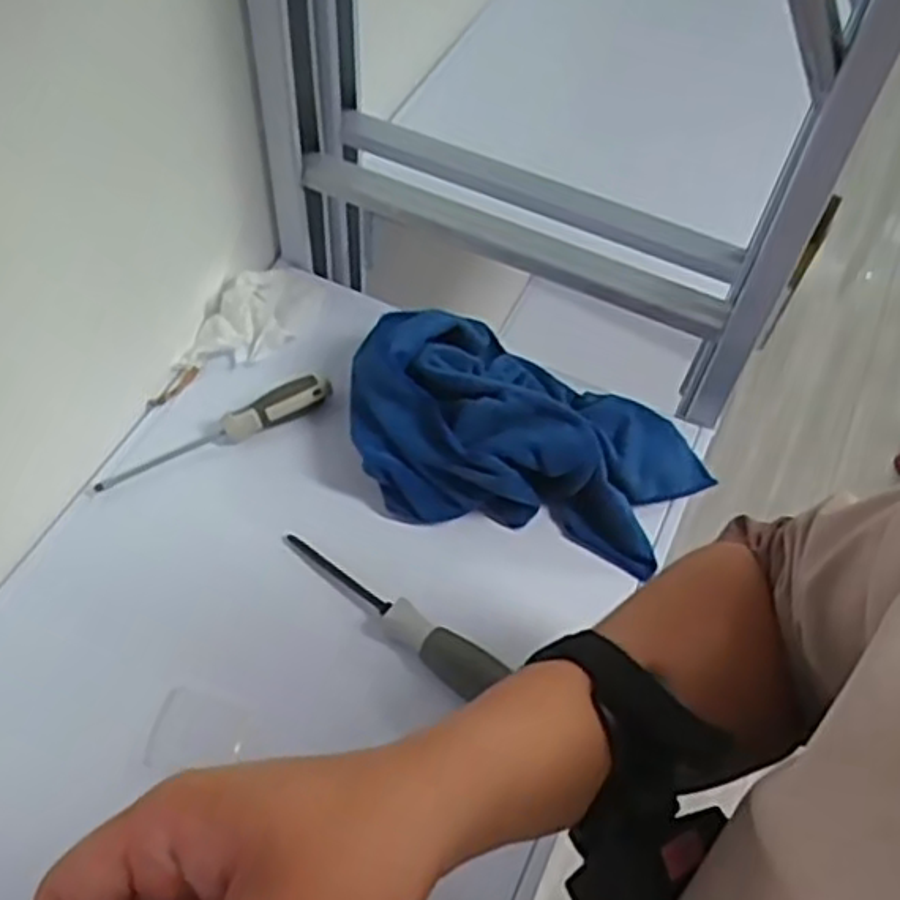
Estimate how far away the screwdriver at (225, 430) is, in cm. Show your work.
Edge pixels: (97, 493), (326, 378)
Actual size parallel to the image plane ≈ 19.3 cm
Size in pixels = sqrt((326 - 97)^2 + (493 - 378)^2) = 256 px
Focal length ≈ 910 px
Depth = focal length * actual size / size in pixels = 910 * 19.3 / 256 = 68.6 cm
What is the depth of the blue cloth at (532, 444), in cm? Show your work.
Edge pixels: (378, 318), (708, 488)
Actual size parallel to the image plane ≈ 27.4 cm
Size in pixels = sqrt((708 - 378)^2 + (488 - 318)^2) = 371 px
Depth = focal length * actual size / size in pixels = 910 * 27.4 / 371 = 67.2 cm
